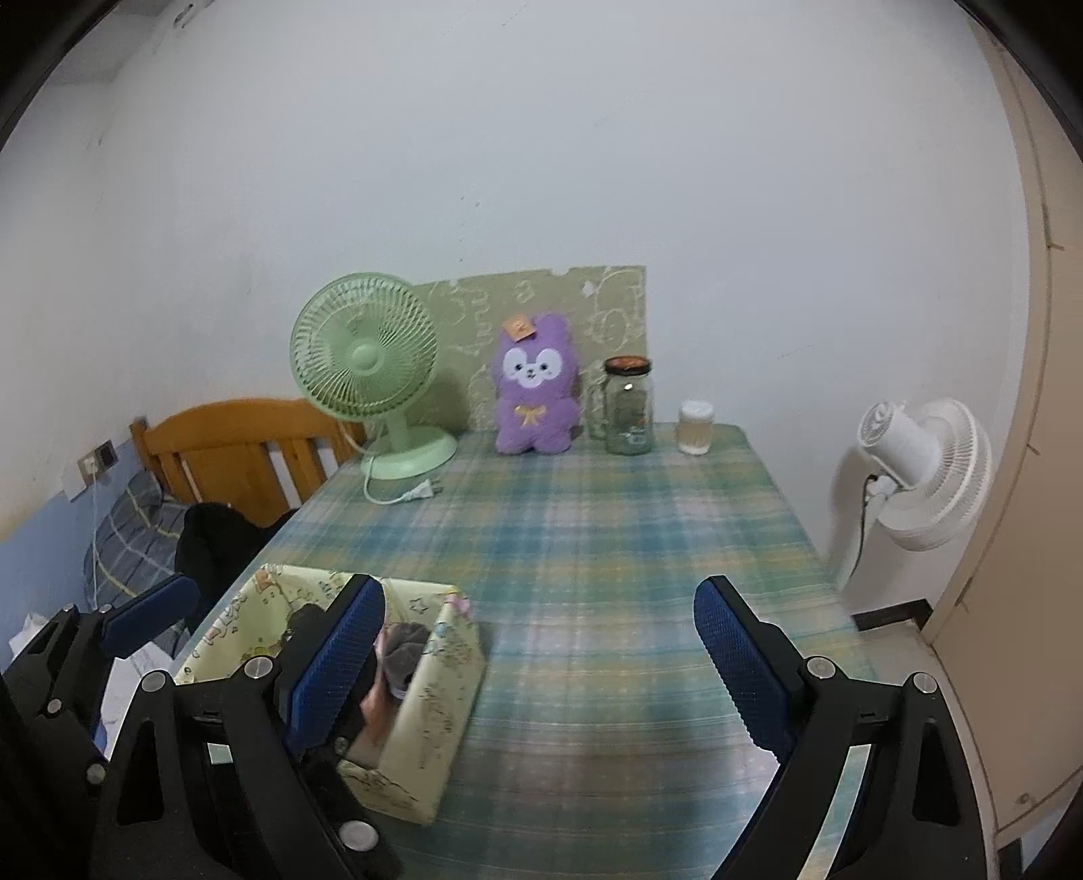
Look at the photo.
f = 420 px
Tell me the distance from the camera to the pale yellow cartoon-print fabric box.
A. 0.217 m
B. 0.099 m
A.
What would you say the width of the purple plush toy is?
A. 0.131 m
B. 0.032 m
C. 0.065 m
A.
Camera-to-purple plush toy range?
A. 0.636 m
B. 0.340 m
A.
I'd like to know the distance between the purple plush toy at pixel (x=535, y=396) and the pale yellow cartoon-print fabric box at pixel (x=432, y=698).
A. 0.489 m
B. 0.849 m
A.
